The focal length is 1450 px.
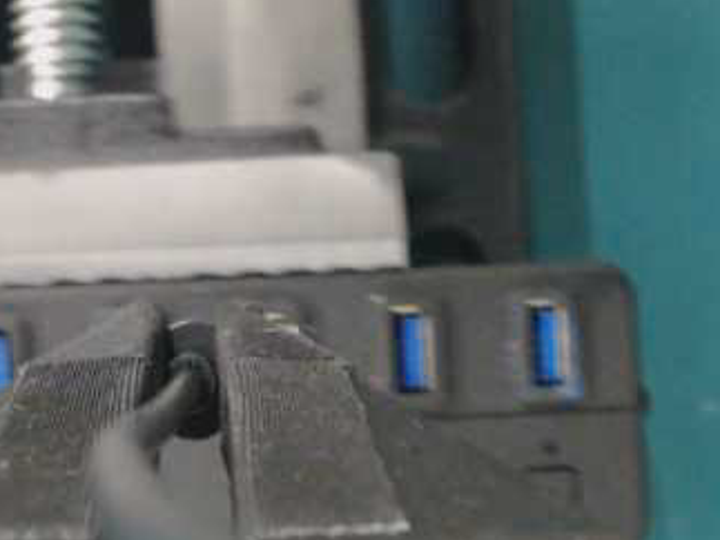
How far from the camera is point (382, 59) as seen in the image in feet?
0.879

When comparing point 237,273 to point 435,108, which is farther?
point 435,108

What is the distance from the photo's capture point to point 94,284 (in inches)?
8.48

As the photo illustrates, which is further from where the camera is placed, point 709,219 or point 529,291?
point 709,219

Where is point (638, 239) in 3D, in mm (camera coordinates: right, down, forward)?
(53, -6, 284)

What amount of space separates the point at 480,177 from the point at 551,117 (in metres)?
0.024

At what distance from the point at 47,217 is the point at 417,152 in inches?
3.08

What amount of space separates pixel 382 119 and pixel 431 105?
0.013 meters

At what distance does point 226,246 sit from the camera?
8.60 inches

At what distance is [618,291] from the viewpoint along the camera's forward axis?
226 millimetres

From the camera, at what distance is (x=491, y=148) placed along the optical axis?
269 mm

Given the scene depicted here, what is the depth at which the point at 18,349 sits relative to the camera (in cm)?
20.9

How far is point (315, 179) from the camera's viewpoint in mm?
221

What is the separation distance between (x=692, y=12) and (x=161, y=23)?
10.8cm

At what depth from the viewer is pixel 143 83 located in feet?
0.799

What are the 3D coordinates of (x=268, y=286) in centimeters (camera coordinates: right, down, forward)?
(-1.4, 0.2, 21.8)

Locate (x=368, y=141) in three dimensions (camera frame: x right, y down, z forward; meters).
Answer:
(0.001, -0.022, 0.253)

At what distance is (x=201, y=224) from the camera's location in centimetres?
21.8

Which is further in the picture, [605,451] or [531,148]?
[531,148]

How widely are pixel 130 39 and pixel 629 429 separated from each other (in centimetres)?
11.1

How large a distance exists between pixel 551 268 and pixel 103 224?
69 millimetres
